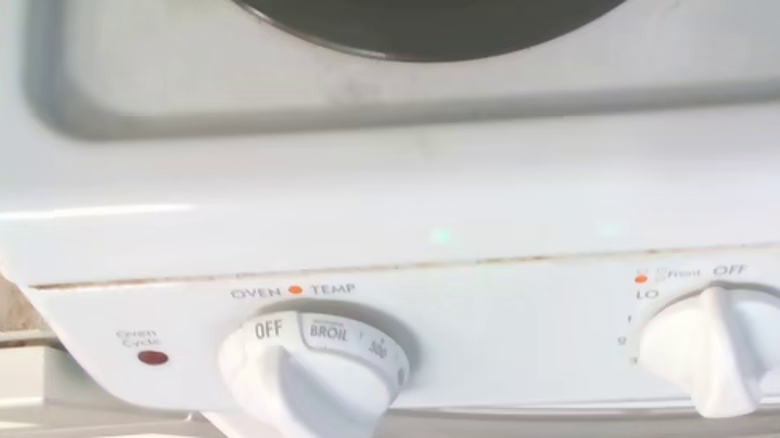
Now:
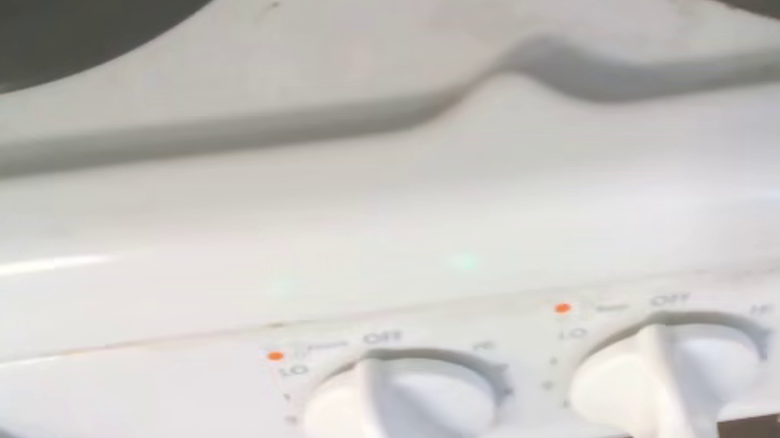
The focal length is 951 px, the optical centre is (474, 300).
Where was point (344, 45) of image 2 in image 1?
[731, 37]
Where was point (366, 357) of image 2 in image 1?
[712, 285]
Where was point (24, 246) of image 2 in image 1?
[501, 172]
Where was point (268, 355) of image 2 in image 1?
[635, 278]
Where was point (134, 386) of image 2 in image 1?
[523, 297]
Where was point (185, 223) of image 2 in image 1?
[620, 162]
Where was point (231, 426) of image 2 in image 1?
[575, 341]
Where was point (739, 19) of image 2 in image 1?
out of view
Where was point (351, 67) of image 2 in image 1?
[735, 54]
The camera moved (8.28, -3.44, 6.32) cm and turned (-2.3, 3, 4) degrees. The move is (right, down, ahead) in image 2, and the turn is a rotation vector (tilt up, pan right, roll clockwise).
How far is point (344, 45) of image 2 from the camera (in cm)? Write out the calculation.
Same point in image 1: (731, 37)
Lens distortion: small
With the camera's turn undone = (731, 37) rotated by (2.3, -3, -4) degrees = (661, -17)
Shift in x = 661 - 344 = 317 px
Pixels from centre = 661 - 474 = 187 px
Depth = (focal length * move right - pixels from centre * move ahead) / shift = (951 * 8.28 - 187 * 6.32) / 317 = (7874.28 - 1181.84) / 317 = 6692.44 / 317 = 21.1 cm
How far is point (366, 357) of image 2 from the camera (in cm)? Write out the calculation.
Same point in image 1: (712, 285)
Lens distortion: small
With the camera's turn undone = (712, 285) rotated by (2.3, -3, -4) degrees = (657, 232)
Shift in x = 657 - 366 = 291 px
Pixels from centre = 657 - 474 = 183 px
Depth = (focal length * move right - pixels from centre * move ahead) / shift = (951 * 8.28 - 183 * 6.32) / 291 = (7874.28 - 1156.56) / 291 = 6717.72 / 291 = 23.1 cm
